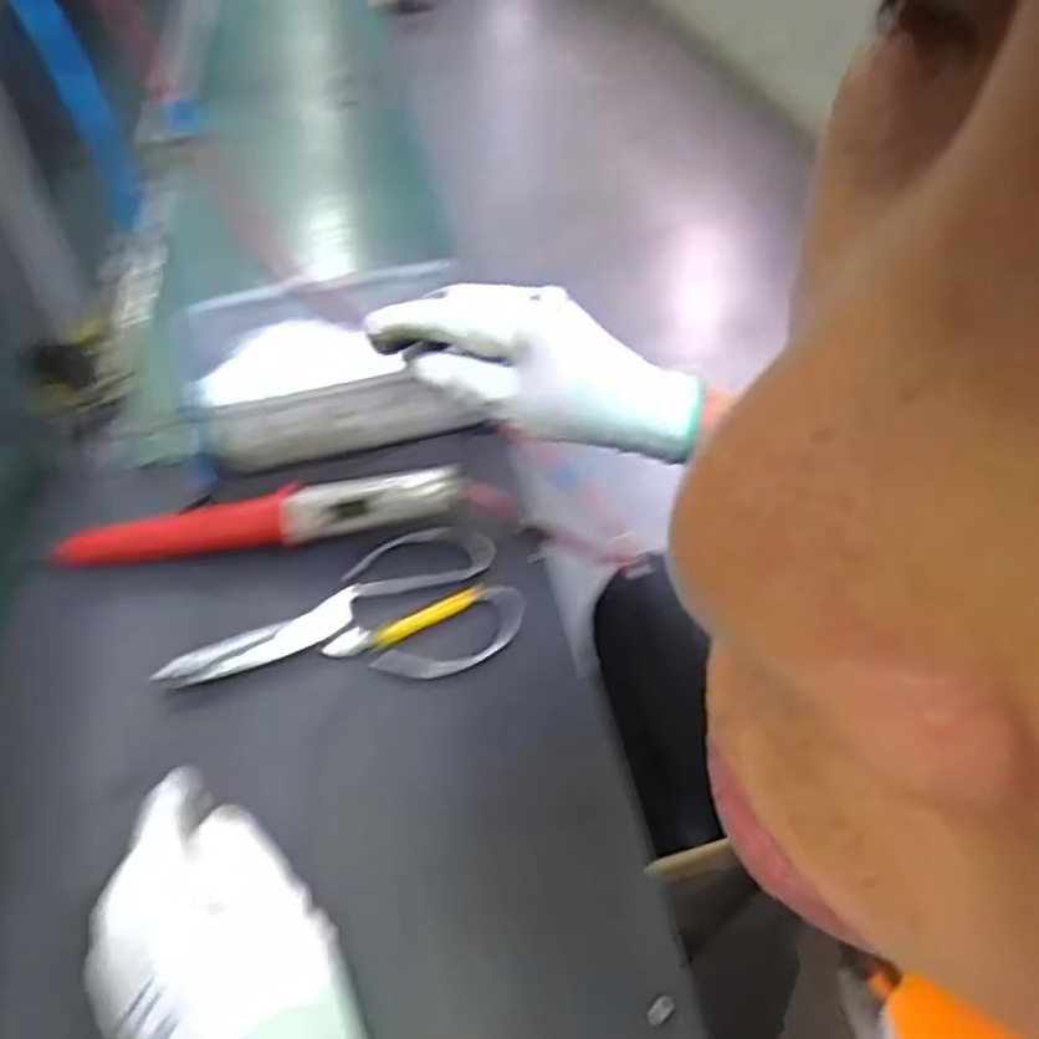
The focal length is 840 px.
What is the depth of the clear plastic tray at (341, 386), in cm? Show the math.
Edges: (182, 335), (447, 282)
Actual size across the view ≈ 20.8 cm
Size in pixels = √((447 - 182)² + (335 - 282)²) = 270 px
Depth = focal length · actual size / size in pixels = 840 · 20.8 / 270 = 64.7 cm
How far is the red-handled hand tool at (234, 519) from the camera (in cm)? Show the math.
Edges: (56, 547), (465, 492)
Actual size across the view ≈ 26.9 cm
Size in pixels = √((465 - 56)² + (547 - 492)²) = 413 px
Depth = focal length · actual size / size in pixels = 840 · 26.9 / 413 = 54.7 cm
